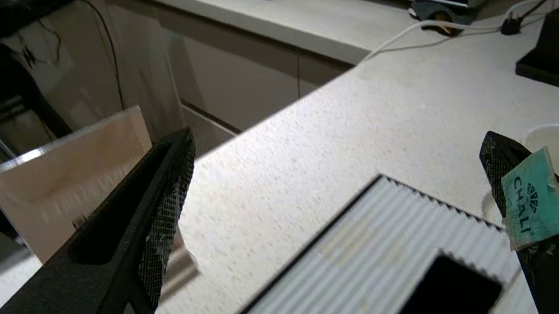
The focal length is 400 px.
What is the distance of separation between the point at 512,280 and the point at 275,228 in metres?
0.257

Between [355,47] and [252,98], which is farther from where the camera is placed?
[252,98]

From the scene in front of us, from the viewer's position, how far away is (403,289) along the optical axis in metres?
0.161

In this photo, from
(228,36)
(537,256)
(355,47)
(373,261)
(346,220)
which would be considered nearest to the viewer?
(537,256)

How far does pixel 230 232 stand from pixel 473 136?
1.081ft

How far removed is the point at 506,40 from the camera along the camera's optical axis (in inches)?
28.23

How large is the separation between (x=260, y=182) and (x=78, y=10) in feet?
4.065

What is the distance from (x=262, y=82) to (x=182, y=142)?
36.87 inches

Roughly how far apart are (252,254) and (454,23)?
0.608 metres

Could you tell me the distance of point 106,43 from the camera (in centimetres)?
149.5

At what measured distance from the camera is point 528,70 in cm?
59.9

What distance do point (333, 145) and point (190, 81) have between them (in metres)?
0.926

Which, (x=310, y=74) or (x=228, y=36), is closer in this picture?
(x=310, y=74)

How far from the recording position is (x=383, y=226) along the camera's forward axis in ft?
0.622

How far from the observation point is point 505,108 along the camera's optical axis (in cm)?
54.3

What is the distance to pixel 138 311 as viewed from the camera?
0.301ft

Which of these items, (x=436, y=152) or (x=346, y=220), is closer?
(x=346, y=220)

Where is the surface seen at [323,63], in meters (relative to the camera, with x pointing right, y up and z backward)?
(0.093, 0.198, -0.843)

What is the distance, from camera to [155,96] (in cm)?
157.4

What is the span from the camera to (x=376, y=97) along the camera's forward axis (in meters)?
0.585

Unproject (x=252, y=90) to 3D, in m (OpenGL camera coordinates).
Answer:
(-0.072, 0.181, -1.096)

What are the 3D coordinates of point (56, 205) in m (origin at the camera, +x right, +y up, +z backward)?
(-0.149, -0.033, -0.275)

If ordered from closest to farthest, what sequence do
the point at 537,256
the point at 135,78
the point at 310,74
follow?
the point at 537,256 → the point at 310,74 → the point at 135,78
